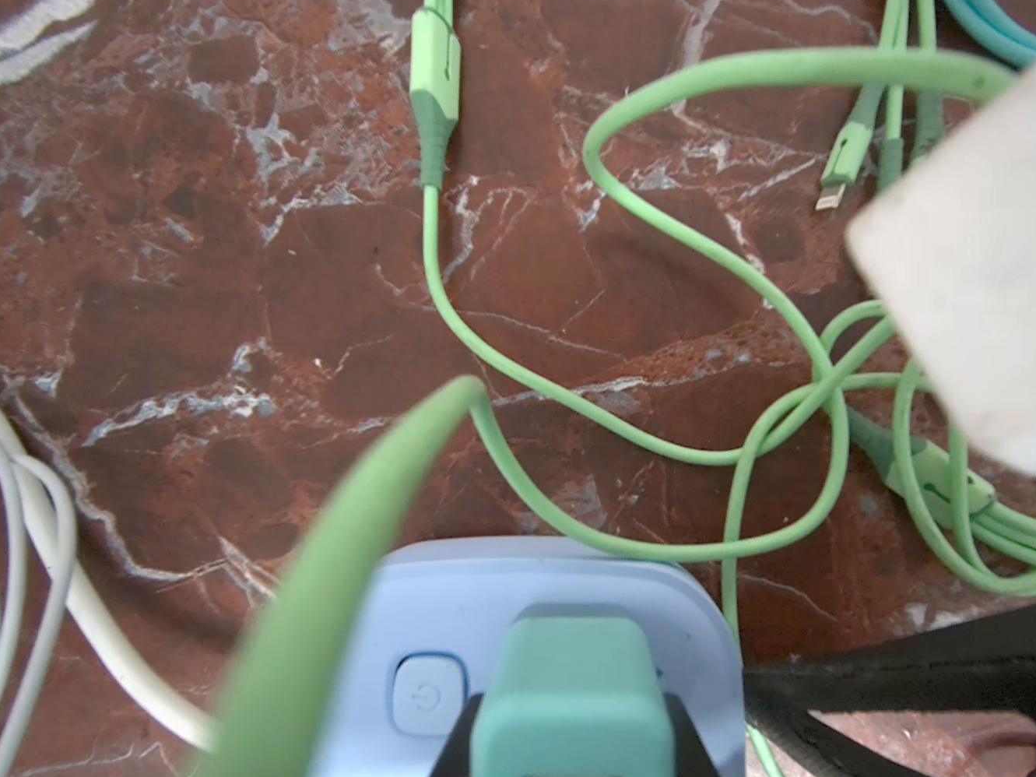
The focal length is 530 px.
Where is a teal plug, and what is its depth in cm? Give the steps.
Pixel: (570, 739)
Endpoints: (471, 756), (673, 756)
Apparent span = 673 − 471 = 202 px
True span ≈ 2.5 cm
Depth = focal length × true span / apparent span = 530 × 2.5 / 202 = 6.6 cm
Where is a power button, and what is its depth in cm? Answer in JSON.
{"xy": [430, 687], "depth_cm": 11.3}
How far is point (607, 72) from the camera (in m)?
0.147
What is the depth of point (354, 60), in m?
0.149
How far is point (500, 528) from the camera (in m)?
0.145
